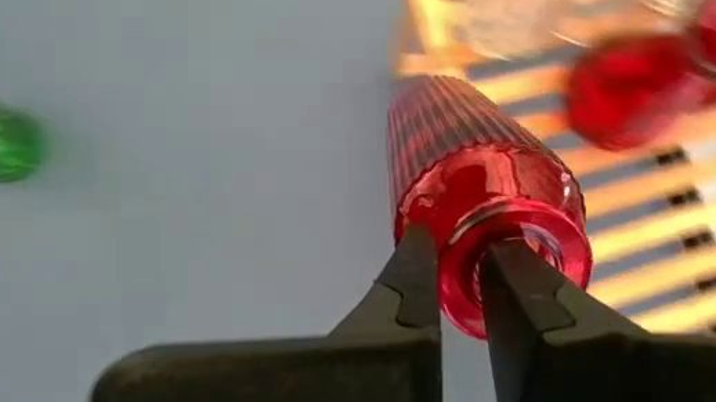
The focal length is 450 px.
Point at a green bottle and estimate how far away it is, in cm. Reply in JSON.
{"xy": [4, 141], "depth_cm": 35.5}
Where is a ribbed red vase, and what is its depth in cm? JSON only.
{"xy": [484, 185], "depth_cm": 10.6}
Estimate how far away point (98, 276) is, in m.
0.387
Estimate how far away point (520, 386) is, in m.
0.075
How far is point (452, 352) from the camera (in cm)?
41.8
